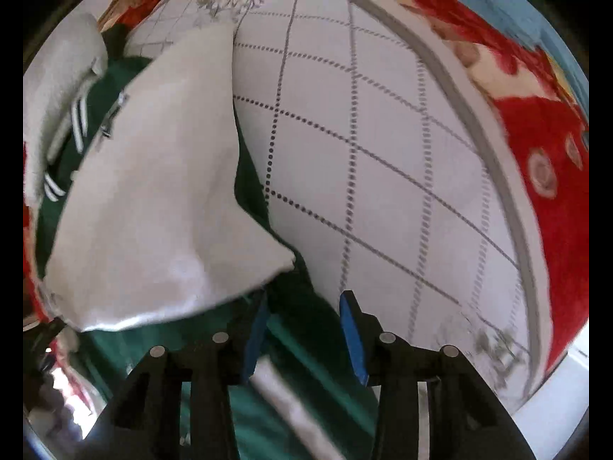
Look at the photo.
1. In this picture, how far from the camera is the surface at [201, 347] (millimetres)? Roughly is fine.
70 mm
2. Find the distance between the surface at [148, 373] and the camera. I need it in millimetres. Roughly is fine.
52 mm
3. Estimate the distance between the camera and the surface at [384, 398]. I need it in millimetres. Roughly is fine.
48 mm
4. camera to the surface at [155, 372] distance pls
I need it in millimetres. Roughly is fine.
53 mm
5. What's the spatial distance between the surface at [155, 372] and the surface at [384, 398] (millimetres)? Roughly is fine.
77 mm
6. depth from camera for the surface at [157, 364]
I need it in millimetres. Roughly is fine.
56 mm
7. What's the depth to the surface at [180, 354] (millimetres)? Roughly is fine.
65 mm
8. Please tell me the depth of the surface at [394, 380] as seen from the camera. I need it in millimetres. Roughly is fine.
54 mm
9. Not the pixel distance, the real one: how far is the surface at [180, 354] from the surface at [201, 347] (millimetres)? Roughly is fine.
10 mm
